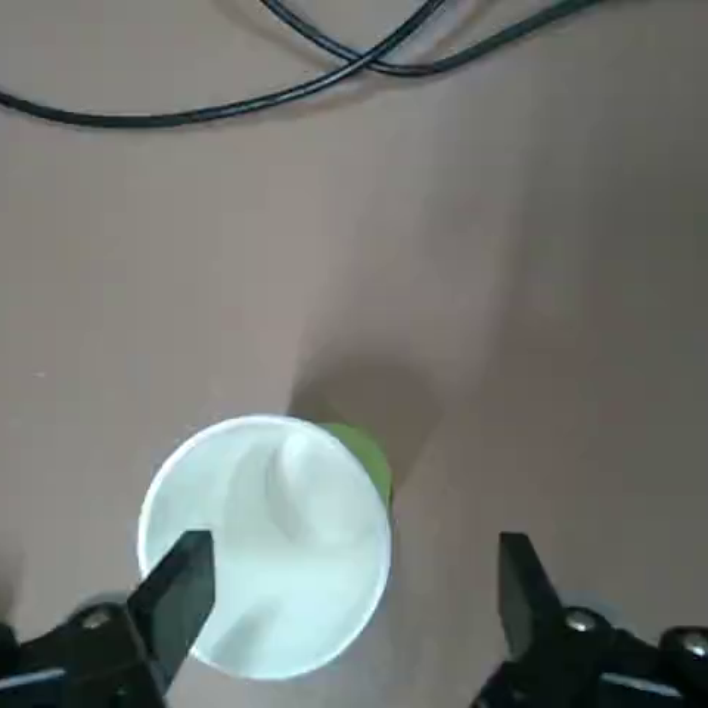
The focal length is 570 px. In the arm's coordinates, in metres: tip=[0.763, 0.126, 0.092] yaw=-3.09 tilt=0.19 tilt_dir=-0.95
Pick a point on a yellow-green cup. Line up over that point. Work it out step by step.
Yellow-green cup: at (269, 546)
Spot straight below the gripper: (390, 496)
Gap right in the image ≈ -0.046 m
Gap up in the image ≈ -0.019 m
Image right, in the arm's axes = (cos(yaw), sin(yaw)) = (cos(-3.09), sin(-3.09)) = (-0.999, -0.052)
Image up, in the arm's axes = (-sin(yaw), cos(yaw)) = (0.052, -0.999)
Move = gap right · image right + gap up · image up = -0.046 · (-0.999, -0.052) + (-0.019) · (0.052, -0.999) = (0.045, 0.021) m
New position = tip + move = (0.763, 0.126) + (0.045, 0.021) = (0.808, 0.147) m
Length of the move = √(0.045² + 0.021²) = 0.050 m
Lined up already (within 0.02 m)? 0.050 ≥ 0.02, so no
